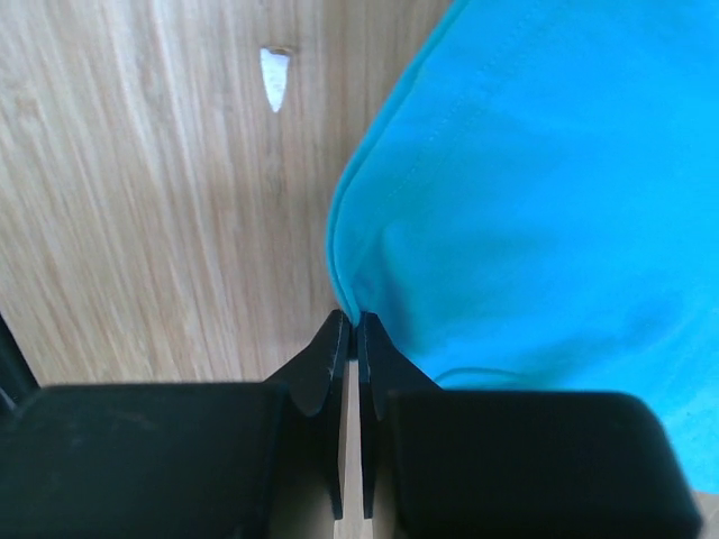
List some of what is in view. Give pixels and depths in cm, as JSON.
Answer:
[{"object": "small white chip", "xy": [273, 79], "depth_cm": 11.3}]

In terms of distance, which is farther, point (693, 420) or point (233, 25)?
point (693, 420)

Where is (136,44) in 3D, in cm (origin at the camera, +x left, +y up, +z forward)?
(5.5, 5.5, 10.6)

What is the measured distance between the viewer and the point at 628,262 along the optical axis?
14.9cm

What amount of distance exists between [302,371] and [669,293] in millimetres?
139

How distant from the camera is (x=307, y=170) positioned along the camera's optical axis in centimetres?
12.6

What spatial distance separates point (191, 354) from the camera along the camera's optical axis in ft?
0.519

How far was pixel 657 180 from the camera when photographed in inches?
5.27

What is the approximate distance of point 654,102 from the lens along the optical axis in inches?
4.77

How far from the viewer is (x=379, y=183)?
129 millimetres

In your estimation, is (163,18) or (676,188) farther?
(676,188)

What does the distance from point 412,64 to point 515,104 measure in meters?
0.030

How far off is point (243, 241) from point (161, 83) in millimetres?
49

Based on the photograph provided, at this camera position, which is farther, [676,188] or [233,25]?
[676,188]

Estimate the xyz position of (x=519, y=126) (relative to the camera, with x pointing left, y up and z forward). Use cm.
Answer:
(-4.4, 4.0, 12.2)

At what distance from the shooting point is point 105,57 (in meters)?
0.107

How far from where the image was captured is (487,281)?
0.148 metres

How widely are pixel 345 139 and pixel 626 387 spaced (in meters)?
0.153
